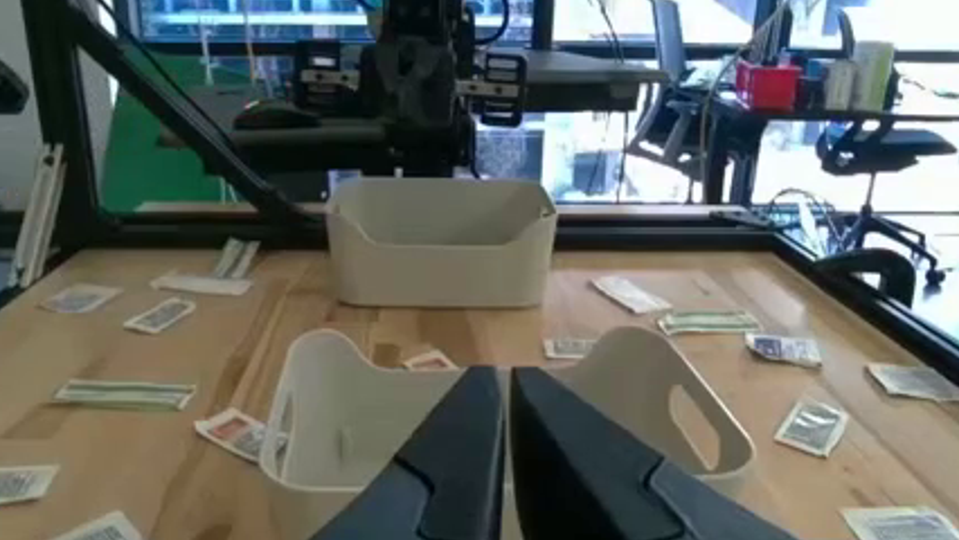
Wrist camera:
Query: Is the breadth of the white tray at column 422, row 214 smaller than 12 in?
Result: yes
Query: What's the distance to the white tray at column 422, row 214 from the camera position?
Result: 27.9 in
